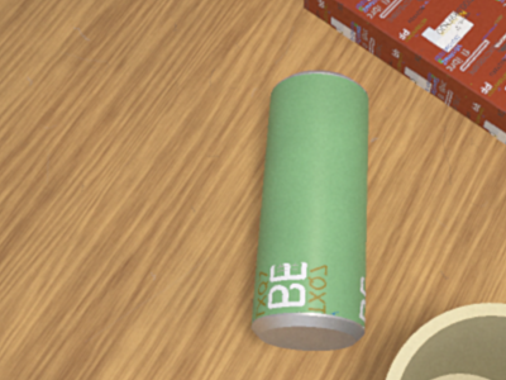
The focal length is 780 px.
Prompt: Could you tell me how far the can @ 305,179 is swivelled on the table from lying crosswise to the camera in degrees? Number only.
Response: 85

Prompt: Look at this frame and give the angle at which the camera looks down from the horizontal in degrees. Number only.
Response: 64

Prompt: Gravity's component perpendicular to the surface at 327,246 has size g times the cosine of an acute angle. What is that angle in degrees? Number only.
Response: 16

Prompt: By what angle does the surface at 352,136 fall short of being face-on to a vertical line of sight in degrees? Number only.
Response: 43

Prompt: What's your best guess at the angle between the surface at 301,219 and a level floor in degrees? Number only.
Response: 10

